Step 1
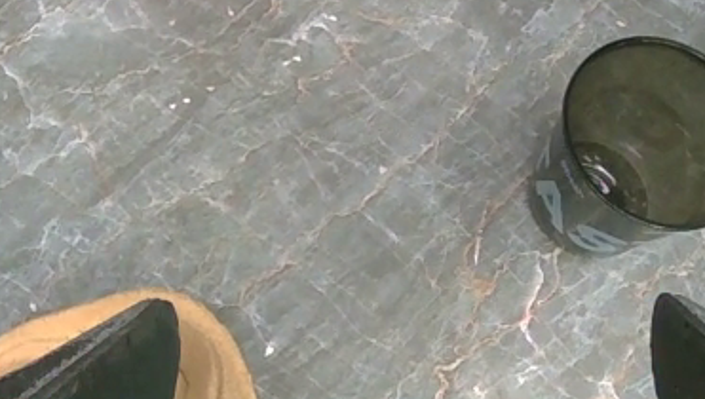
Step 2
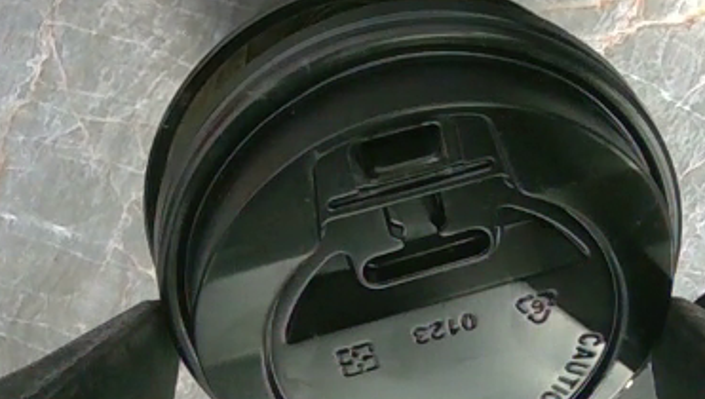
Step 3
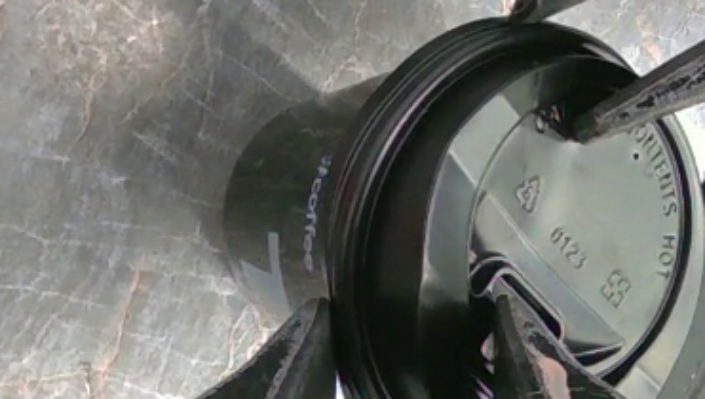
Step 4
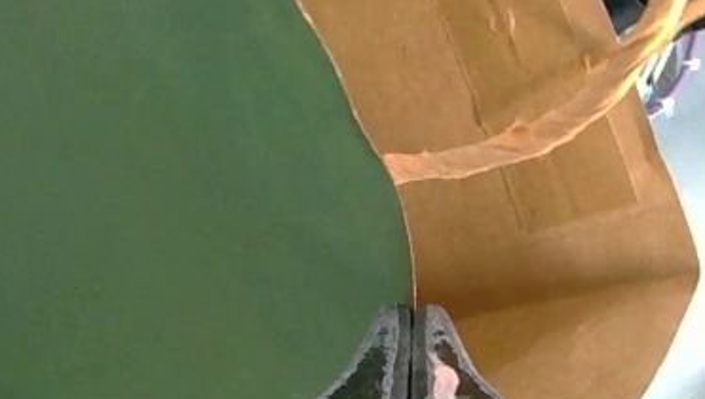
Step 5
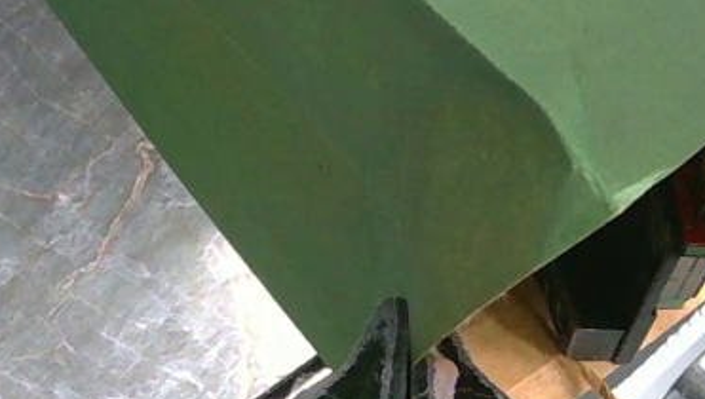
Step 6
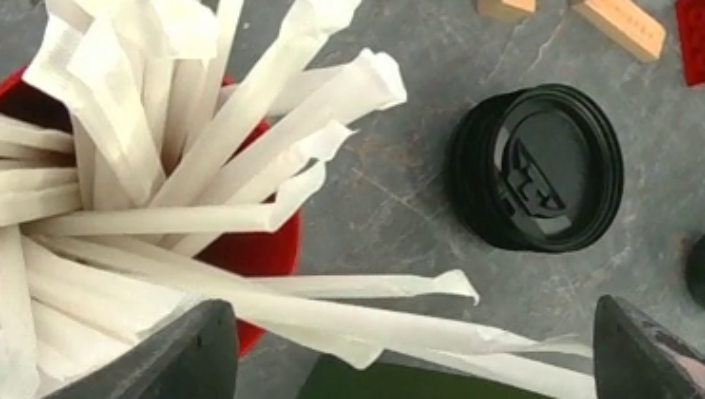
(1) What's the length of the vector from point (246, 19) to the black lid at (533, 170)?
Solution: 17.1 centimeters.
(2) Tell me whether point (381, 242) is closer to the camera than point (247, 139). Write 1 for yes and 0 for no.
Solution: 0
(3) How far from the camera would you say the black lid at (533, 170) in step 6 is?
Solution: 44.4 centimeters.
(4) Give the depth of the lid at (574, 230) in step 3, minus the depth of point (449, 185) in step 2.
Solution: 3.4 centimeters.
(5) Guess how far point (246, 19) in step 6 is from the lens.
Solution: 42.7 centimeters.
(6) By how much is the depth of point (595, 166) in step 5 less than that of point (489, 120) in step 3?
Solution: 4.0 centimeters.
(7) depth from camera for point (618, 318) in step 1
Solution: 40.3 centimeters.
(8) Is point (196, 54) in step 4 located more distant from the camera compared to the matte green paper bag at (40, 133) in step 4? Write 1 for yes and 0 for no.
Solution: 0
